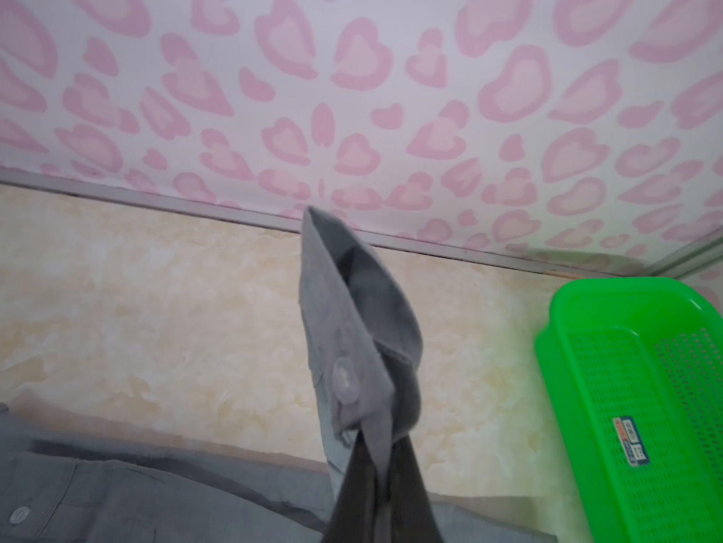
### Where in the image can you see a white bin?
Not in view

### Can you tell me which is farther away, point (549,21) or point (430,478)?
point (430,478)

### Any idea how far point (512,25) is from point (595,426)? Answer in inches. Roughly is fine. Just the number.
15

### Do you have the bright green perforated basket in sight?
Yes

